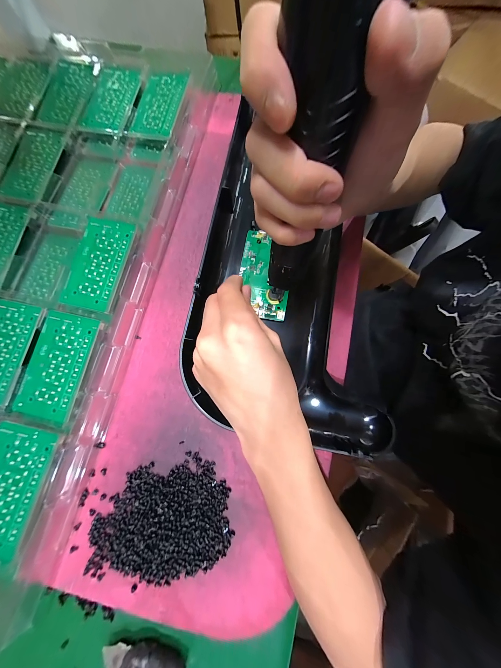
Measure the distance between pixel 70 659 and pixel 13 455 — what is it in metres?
0.19

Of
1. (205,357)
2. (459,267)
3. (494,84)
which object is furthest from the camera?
(494,84)

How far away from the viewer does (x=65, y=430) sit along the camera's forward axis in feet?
0.74

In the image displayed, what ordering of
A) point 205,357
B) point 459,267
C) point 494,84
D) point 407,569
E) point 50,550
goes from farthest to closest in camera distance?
point 494,84 > point 459,267 > point 50,550 > point 407,569 > point 205,357

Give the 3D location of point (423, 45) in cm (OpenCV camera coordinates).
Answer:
(5.4, -9.0, 7.1)

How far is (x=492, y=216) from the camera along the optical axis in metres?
0.24

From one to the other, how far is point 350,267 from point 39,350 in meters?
0.36

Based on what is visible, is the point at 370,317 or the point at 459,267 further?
the point at 370,317

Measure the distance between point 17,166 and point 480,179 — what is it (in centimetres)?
53.7

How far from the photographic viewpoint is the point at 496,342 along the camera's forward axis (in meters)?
0.23

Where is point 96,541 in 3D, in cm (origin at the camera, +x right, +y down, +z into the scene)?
(-14.8, 19.9, 21.9)

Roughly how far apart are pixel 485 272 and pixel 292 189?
0.31 metres

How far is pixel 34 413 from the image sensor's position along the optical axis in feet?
0.74

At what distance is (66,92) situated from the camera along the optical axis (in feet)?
1.04

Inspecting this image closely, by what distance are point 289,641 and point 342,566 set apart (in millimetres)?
283

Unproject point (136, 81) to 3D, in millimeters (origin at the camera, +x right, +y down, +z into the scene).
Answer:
(-157, -348, 315)

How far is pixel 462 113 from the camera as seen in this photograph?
2.287ft

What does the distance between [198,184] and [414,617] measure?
1.566 feet

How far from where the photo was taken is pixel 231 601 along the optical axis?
207 mm

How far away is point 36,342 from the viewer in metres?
0.24

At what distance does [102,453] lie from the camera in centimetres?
23.8

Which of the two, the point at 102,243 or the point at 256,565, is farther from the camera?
the point at 102,243
